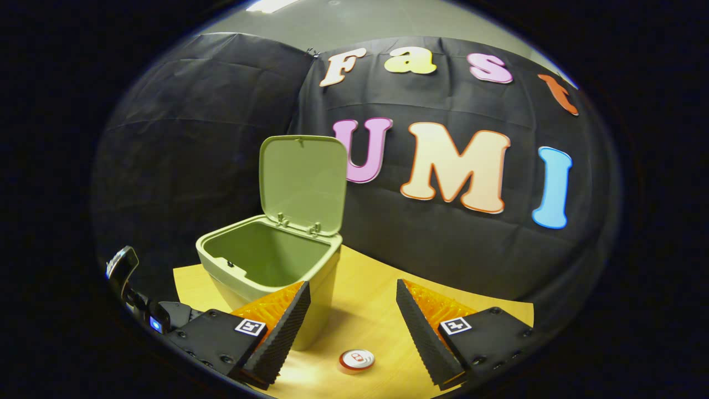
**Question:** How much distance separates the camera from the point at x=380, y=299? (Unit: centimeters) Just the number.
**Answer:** 48.1

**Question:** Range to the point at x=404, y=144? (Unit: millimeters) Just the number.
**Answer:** 592

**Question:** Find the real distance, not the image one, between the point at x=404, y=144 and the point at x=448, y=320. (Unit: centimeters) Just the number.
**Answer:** 62.9

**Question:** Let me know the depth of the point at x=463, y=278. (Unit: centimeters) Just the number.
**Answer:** 49.6

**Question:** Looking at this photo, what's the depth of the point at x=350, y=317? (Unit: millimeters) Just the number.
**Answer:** 392

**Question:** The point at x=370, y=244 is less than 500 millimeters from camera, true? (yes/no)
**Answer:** No.

